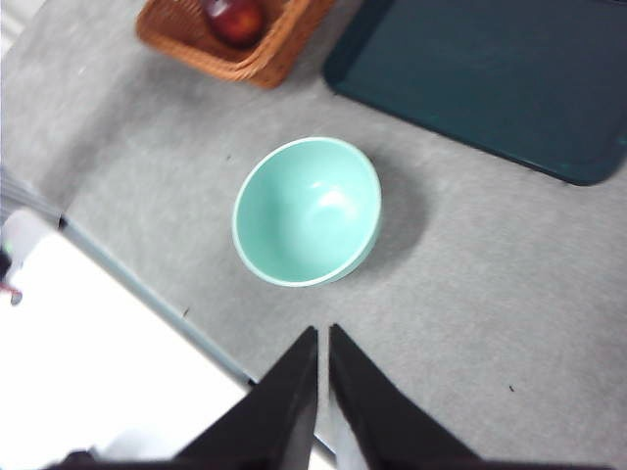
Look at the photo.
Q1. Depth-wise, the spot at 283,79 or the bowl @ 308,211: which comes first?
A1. Going with the bowl @ 308,211.

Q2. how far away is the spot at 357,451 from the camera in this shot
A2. It's roughly 79 millimeters from the lens.

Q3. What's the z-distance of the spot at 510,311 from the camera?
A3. It's about 307 millimeters away.

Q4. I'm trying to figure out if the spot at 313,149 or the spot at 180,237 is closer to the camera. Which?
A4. Pretty sure it's the spot at 313,149.

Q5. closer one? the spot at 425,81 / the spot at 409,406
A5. Going with the spot at 409,406.

